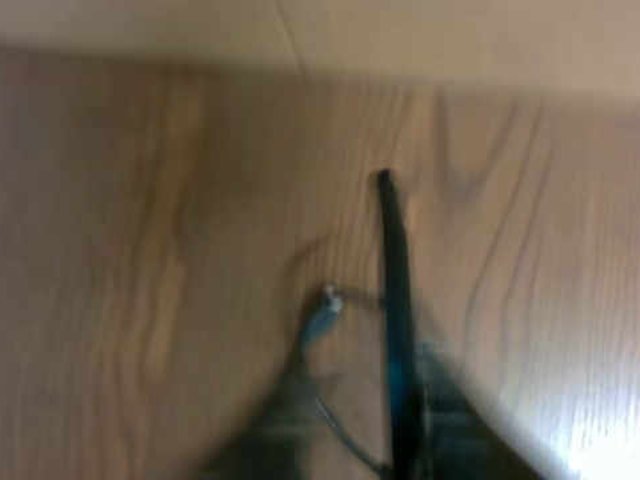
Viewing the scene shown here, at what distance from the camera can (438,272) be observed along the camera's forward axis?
327 mm

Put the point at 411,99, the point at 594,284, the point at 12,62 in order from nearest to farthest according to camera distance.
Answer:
1. the point at 594,284
2. the point at 411,99
3. the point at 12,62

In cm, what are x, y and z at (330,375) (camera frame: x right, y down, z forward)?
(0.8, 10.3, 33.1)

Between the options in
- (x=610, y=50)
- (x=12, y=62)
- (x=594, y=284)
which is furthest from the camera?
(x=12, y=62)

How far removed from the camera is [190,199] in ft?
1.240

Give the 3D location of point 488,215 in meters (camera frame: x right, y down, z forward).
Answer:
(0.131, -0.019, 0.325)

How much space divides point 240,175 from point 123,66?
0.162 metres

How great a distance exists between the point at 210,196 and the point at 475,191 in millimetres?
219

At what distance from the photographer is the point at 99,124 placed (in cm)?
40.8

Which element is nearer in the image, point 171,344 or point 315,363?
point 315,363

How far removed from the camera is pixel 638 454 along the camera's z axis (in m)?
0.280

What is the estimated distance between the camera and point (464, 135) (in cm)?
33.8

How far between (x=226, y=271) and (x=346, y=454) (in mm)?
169

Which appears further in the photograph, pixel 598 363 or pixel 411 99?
pixel 411 99

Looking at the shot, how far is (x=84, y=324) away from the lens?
1.245ft

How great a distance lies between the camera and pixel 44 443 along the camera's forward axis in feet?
1.214

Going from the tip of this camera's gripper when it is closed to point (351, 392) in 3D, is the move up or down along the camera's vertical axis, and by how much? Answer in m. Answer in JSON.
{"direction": "down", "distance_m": 0.081}

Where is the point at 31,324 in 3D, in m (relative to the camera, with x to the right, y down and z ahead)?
(-0.246, 0.073, 0.390)

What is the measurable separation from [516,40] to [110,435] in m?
0.431

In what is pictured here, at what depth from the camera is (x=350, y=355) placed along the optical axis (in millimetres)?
330

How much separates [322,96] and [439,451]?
34.2cm

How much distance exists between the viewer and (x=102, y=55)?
41.9 centimetres

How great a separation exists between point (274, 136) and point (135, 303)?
0.181m

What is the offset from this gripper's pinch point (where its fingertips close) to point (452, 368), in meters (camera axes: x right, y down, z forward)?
(0.091, 0.061, 0.220)

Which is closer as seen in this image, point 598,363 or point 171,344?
point 598,363

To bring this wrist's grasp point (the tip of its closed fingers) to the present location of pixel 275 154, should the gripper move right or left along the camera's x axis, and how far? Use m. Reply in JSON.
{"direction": "left", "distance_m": 0.044}

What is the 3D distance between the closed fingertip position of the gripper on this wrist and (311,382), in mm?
250
